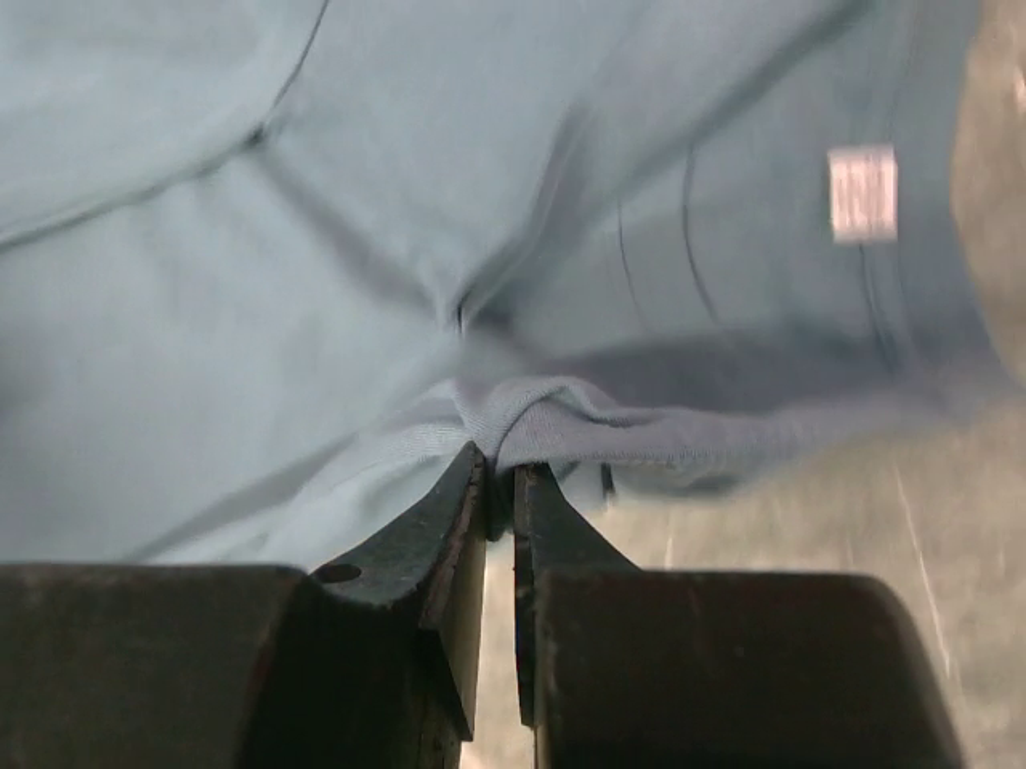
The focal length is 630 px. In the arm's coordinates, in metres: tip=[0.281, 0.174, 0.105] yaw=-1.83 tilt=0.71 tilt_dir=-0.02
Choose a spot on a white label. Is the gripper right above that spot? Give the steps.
White label: pixel (863, 172)
Where the gripper would land: (565, 384)
Gap right in the image ≈ 0.099 m
Gap up in the image ≈ 0.075 m
Image right, in the arm's axes = (cos(yaw), sin(yaw)) = (cos(-1.83), sin(-1.83)) = (-0.256, -0.967)
Image up, in the arm's axes = (-sin(yaw), cos(yaw)) = (0.967, -0.256)
Move = gap right · image right + gap up · image up = 0.099 · (-0.256, -0.967) + 0.075 · (0.967, -0.256) = (0.047, -0.115) m
Goal = tip + move = (0.281, 0.174) + (0.047, -0.115) = (0.328, 0.059) m
Length of the move = √(0.047² + (-0.115)²) = 0.124 m
Lined up (within 0.02 m)? 0.124 ≥ 0.02, so no
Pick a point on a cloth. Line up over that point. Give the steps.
Cloth: pixel (323, 244)
Where the gripper would land: (565, 384)
Gap right in the image ≈ -0.096 m
Gap up in the image ≈ 0.053 m
Image right, in the arm's axes = (cos(yaw), sin(yaw)) = (cos(-1.83), sin(-1.83)) = (-0.256, -0.967)
Image up, in the arm's axes = (-sin(yaw), cos(yaw)) = (0.967, -0.256)
Move = gap right · image right + gap up · image up = -0.096 · (-0.256, -0.967) + 0.053 · (0.967, -0.256) = (0.076, 0.079) m
Goal = tip + move = (0.281, 0.174) + (0.076, 0.079) = (0.357, 0.253) m
Length of the move = √(0.076² + 0.079²) = 0.110 m
Lined up before moving (within 0.02 m)? 0.110 ≥ 0.02, so no
